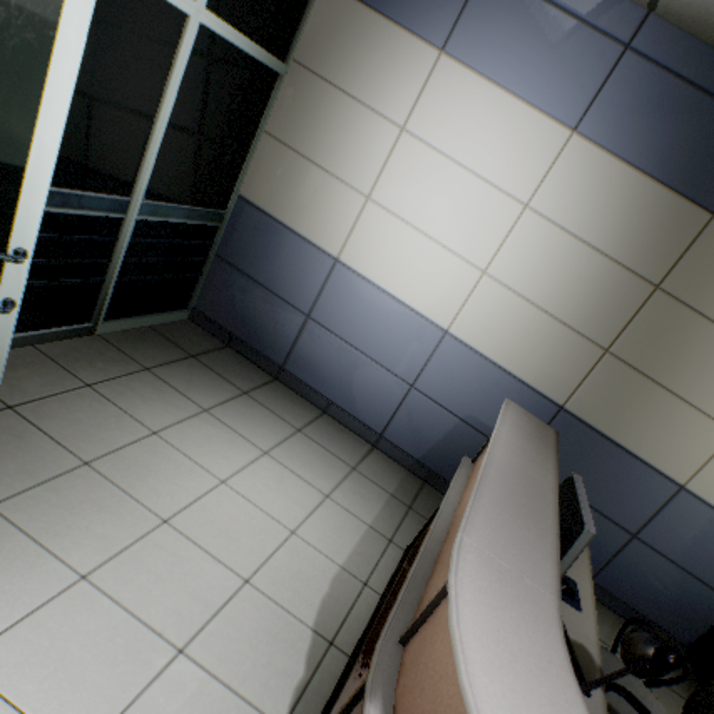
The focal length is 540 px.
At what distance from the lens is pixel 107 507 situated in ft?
8.24

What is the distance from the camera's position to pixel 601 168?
3487 millimetres

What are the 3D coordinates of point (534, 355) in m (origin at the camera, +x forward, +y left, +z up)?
(3.80, -1.28, -0.01)

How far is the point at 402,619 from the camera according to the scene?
1.65m

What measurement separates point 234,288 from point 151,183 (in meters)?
1.15

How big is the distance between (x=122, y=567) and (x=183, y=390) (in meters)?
1.60

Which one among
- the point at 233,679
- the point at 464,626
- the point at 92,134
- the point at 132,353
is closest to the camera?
the point at 464,626

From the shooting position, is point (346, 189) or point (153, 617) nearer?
point (153, 617)

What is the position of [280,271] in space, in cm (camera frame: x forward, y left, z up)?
(437, 59, 64)

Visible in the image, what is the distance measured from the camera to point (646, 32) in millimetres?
3307

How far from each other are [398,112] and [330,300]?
4.48 ft

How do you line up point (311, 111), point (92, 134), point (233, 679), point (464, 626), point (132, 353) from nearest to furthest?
point (464, 626) < point (233, 679) < point (92, 134) < point (132, 353) < point (311, 111)

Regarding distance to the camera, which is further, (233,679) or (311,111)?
(311,111)

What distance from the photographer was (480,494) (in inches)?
68.4

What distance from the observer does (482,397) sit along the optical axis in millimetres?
3973

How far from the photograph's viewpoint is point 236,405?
3.87 m

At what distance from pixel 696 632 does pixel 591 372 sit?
7.15ft

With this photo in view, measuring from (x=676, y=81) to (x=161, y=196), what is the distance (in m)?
3.21

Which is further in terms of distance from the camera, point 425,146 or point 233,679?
point 425,146

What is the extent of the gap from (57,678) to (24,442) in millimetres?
1249

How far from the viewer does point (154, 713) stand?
178 cm

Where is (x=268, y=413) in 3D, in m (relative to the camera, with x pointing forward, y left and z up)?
(3.98, 0.65, -0.44)

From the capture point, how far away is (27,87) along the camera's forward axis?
1.95 meters
